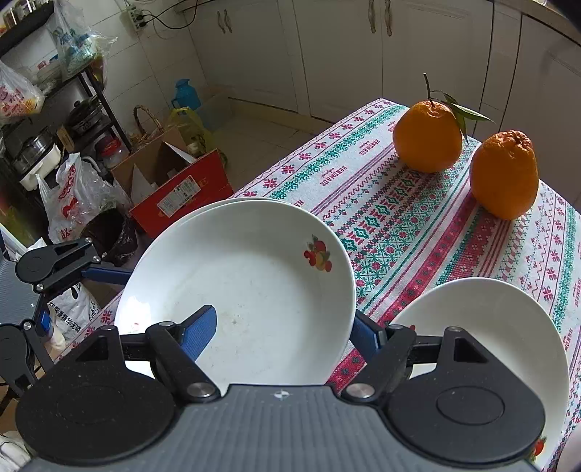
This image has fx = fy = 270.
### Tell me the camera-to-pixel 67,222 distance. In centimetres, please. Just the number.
88.5

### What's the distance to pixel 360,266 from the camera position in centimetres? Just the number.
21.9

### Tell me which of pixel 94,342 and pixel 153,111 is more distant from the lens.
pixel 153,111

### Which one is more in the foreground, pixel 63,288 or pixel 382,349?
pixel 382,349

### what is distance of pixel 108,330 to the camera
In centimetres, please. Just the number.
8.1

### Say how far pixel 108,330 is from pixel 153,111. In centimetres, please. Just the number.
172.4

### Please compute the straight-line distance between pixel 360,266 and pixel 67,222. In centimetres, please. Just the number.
118.7

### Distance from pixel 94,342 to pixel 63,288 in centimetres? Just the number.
16.1

